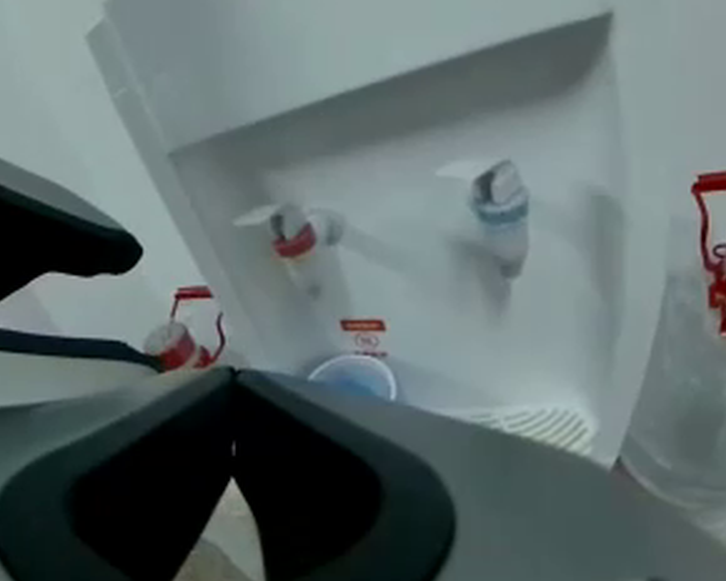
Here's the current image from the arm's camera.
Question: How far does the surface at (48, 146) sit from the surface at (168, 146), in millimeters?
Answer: Around 516 millimeters

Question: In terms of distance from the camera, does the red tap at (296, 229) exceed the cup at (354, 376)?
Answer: No

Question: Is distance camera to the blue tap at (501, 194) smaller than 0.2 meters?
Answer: Yes

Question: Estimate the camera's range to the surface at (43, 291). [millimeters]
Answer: Around 476 millimeters

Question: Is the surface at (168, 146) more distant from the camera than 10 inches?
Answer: No

